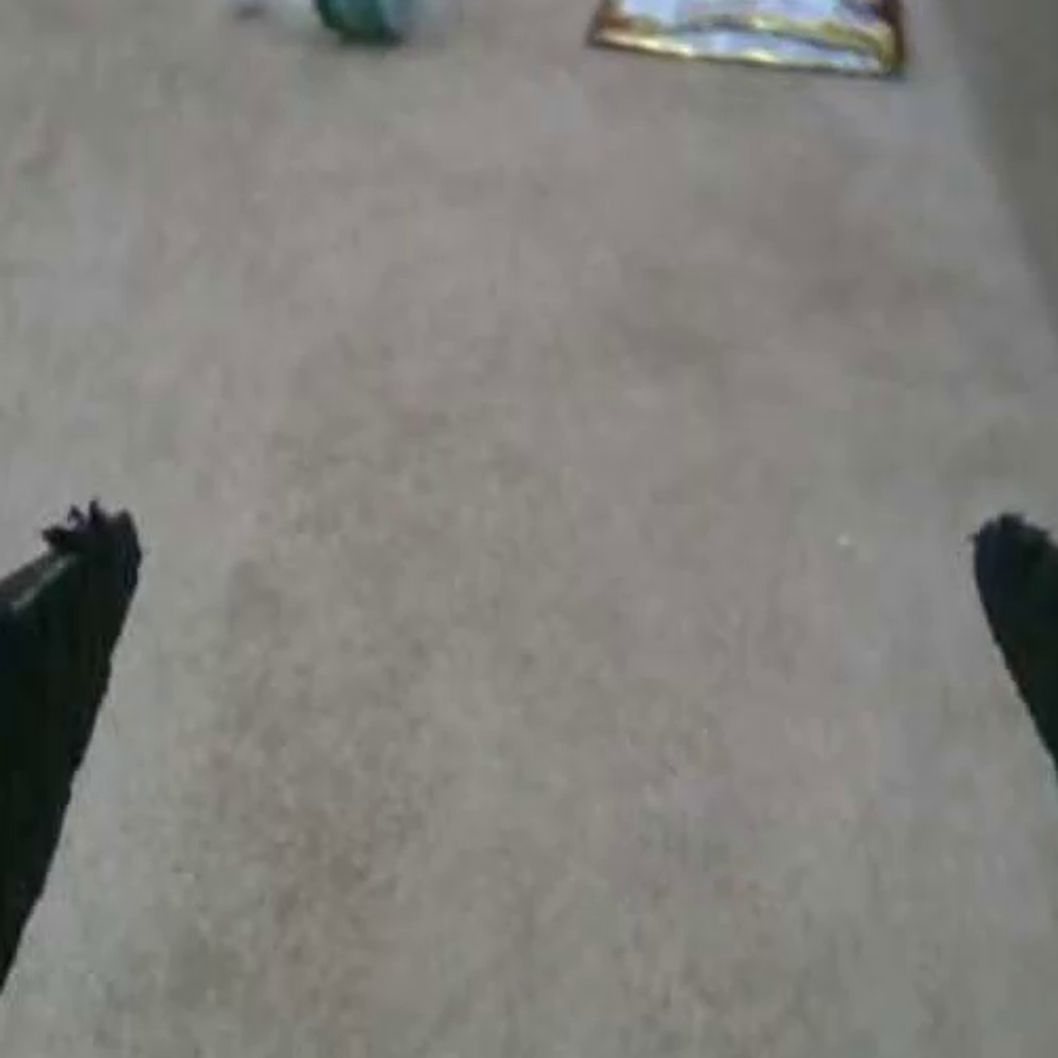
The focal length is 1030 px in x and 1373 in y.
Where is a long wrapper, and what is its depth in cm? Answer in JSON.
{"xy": [695, 15], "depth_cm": 68.9}
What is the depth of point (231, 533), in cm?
47.5
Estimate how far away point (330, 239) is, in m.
0.597
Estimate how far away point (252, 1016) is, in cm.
34.8
